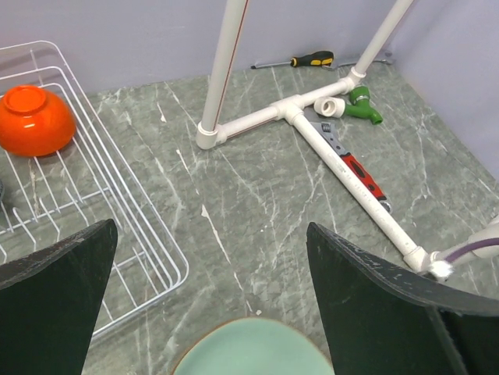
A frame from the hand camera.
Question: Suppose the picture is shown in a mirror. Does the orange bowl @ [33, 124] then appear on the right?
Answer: yes

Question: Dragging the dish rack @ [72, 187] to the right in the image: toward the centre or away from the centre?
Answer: toward the centre

